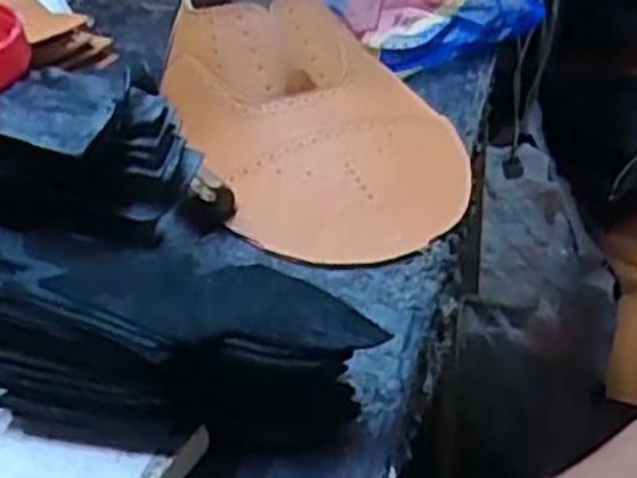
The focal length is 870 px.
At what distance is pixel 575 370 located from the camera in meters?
1.23

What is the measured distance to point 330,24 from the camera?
0.65m

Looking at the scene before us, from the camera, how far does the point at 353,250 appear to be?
52.7 centimetres

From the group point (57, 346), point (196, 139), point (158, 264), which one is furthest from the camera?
point (196, 139)

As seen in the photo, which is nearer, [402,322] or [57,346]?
[57,346]

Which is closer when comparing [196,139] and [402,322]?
[402,322]

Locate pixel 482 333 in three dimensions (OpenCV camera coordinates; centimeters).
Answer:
(22.1, 12.7, 114.3)

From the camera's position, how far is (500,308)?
118.8cm

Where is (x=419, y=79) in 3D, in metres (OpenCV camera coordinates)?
(0.083, -0.128, 0.707)

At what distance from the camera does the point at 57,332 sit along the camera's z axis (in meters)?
0.38

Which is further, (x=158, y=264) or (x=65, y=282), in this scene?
(x=158, y=264)

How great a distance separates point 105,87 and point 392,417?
226 mm

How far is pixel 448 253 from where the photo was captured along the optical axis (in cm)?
52.5

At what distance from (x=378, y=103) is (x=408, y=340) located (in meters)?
0.22

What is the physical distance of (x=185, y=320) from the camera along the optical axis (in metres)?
0.39

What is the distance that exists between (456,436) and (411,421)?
2.514ft

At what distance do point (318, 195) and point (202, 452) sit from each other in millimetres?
212

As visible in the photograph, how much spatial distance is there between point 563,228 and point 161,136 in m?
0.96

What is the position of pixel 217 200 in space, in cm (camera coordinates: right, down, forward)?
(-6.1, -2.3, 54.9)

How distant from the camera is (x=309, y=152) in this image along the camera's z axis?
1.903 ft

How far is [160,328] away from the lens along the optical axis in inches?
14.66

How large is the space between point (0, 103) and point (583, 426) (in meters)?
0.95

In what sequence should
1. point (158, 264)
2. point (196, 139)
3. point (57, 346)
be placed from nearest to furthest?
point (57, 346), point (158, 264), point (196, 139)
